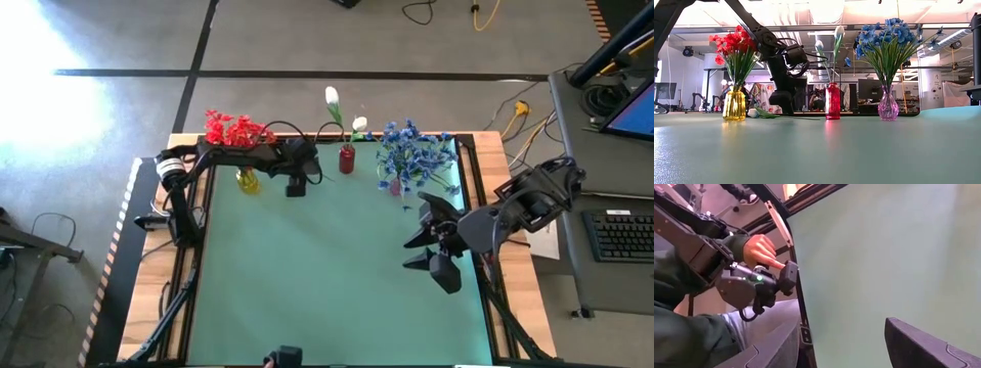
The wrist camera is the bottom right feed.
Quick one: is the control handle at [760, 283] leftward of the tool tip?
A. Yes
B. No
A
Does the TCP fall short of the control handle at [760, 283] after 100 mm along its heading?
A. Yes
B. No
A
